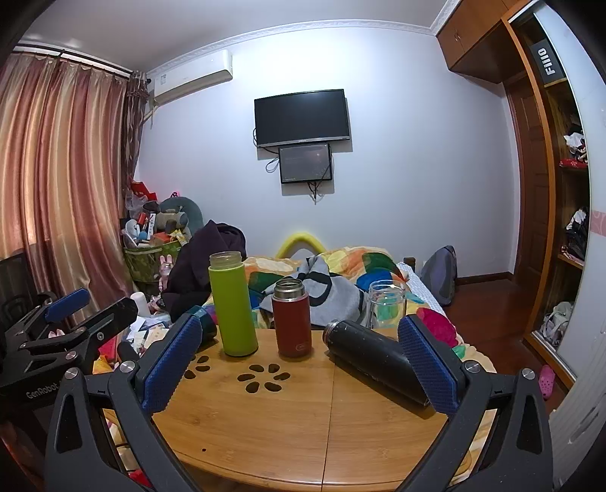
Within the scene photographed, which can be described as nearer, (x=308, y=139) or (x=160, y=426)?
(x=160, y=426)

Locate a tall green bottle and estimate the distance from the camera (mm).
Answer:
(232, 305), 361 mm

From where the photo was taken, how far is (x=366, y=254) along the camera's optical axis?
3.399ft

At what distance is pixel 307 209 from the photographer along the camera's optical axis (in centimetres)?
185.6

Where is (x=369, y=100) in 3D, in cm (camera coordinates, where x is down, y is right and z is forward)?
(-122.1, 58.5, 154.1)

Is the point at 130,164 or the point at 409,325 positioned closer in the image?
the point at 409,325

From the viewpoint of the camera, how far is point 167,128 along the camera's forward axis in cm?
181.9

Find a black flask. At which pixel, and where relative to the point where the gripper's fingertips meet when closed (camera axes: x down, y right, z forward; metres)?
[375,360], offset (0.107, 0.102, 0.144)

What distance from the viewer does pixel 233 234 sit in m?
1.21

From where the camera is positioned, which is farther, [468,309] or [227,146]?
[227,146]

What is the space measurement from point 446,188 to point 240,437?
81.61 inches

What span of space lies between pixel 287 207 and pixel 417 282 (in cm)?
118.4

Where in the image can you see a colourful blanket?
(341, 273)

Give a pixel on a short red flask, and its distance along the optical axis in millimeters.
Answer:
(292, 318), 355 millimeters

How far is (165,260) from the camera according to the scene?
122.1 centimetres

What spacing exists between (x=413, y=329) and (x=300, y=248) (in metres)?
1.83

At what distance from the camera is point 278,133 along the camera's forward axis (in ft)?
5.47

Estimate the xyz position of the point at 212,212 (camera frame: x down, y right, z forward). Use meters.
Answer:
(-0.343, -0.748, 1.961)

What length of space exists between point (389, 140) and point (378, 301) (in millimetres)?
1699

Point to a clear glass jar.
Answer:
(386, 304)

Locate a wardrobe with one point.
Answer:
(561, 227)

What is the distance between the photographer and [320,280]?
2.372 feet

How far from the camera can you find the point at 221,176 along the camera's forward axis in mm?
1874
